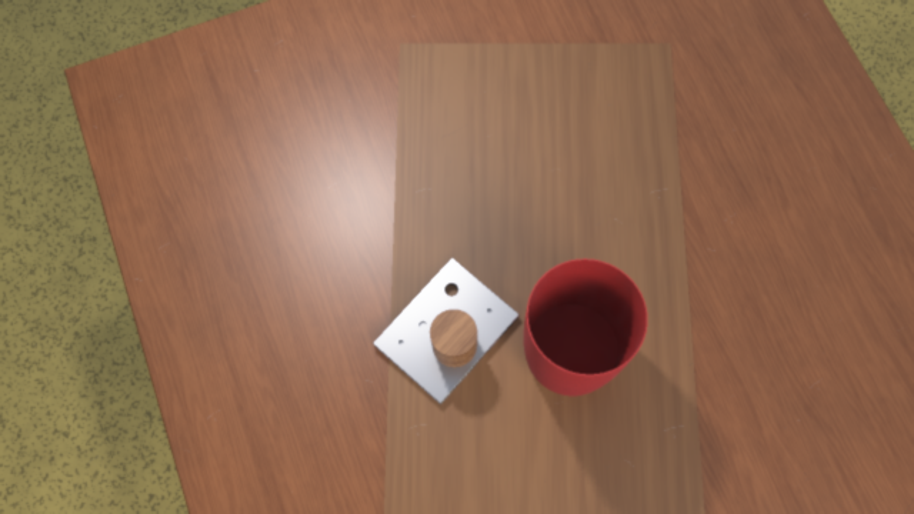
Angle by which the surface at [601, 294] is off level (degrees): 87
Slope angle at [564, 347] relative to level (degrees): 0
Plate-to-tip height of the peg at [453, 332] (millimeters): 51
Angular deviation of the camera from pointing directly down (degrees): 18
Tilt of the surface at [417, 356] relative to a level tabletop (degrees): 0
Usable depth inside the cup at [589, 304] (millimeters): 121
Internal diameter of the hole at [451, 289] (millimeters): 14
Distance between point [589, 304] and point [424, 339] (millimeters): 157
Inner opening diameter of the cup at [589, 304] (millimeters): 95
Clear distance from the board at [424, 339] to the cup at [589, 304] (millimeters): 14
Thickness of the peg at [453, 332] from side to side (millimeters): 42
